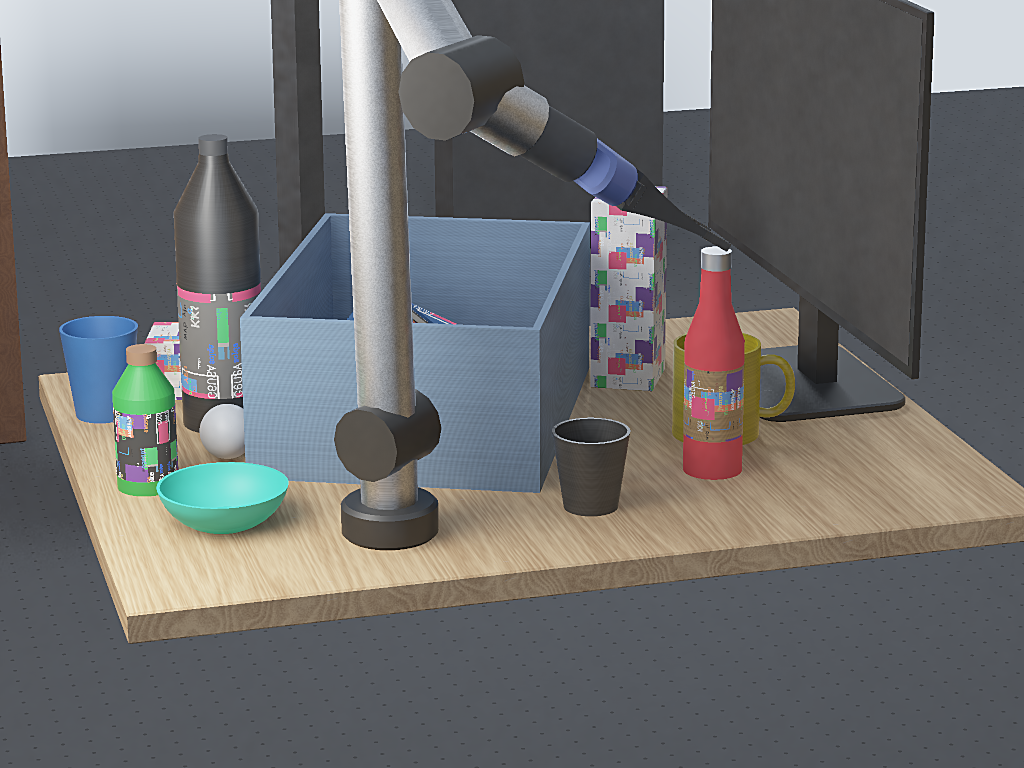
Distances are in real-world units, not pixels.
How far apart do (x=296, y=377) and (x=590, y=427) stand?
0.297m

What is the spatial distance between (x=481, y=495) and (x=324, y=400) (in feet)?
0.600

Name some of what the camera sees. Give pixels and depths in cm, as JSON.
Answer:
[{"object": "bottle", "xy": [714, 376], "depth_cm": 277.2}, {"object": "cup", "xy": [590, 464], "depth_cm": 268.7}]

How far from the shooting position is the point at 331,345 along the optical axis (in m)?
2.757

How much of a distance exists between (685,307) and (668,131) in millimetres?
1631

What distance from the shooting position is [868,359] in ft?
18.698

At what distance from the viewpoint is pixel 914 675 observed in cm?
424.0

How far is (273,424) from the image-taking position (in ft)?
9.166

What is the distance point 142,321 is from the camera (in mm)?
5975

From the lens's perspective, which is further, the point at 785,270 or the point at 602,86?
the point at 602,86

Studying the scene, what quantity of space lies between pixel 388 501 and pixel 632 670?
5.541 ft

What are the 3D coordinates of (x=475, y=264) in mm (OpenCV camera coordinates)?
(-41, -134, 3122)

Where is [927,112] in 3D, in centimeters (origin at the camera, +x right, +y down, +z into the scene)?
(40.2, -26.2, 269.4)

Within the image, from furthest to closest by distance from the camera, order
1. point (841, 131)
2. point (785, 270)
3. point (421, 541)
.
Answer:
point (785, 270) > point (841, 131) > point (421, 541)

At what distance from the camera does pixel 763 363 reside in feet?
9.538

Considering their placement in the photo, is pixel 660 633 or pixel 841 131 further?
pixel 660 633

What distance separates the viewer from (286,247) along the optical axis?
15.824 feet

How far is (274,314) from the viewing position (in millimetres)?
2877
